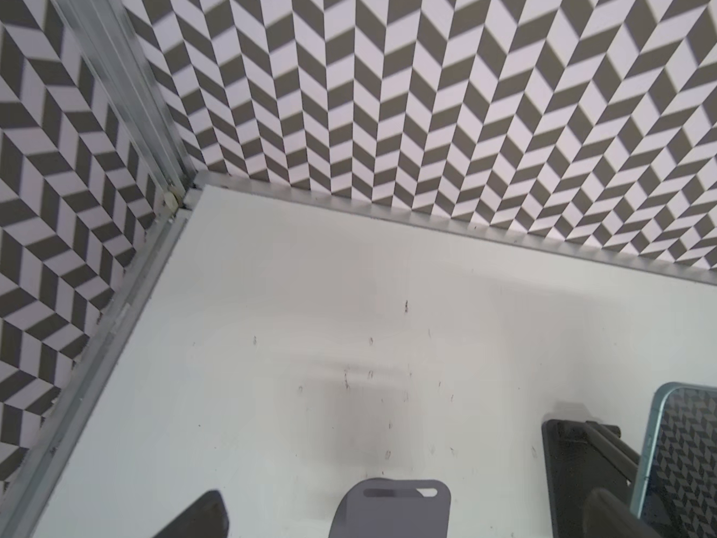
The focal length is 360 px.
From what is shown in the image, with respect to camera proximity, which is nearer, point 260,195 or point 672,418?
point 672,418

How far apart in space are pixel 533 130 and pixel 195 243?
1.161ft

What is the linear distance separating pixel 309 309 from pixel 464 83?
9.49 inches

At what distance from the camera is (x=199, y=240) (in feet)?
1.307

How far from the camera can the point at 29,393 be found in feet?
1.100

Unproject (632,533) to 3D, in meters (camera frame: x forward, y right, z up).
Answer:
(0.064, 0.056, -0.051)

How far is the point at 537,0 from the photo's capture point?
0.269 meters

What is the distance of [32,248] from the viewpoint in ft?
1.059

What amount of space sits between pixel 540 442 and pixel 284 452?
0.224 m

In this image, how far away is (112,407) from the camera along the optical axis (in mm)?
312

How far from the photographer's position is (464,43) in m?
0.302

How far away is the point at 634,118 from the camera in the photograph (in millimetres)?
314

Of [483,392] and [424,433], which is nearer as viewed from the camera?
[424,433]

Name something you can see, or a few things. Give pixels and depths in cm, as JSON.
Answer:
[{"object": "black stand", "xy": [569, 487], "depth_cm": 27.6}, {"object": "grey stand", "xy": [393, 537], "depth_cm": 19.6}]

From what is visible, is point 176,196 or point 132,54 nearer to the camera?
point 132,54

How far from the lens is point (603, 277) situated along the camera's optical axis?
398 millimetres

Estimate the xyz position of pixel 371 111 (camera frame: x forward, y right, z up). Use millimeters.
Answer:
(364, 17, 140)

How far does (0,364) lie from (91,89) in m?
0.226
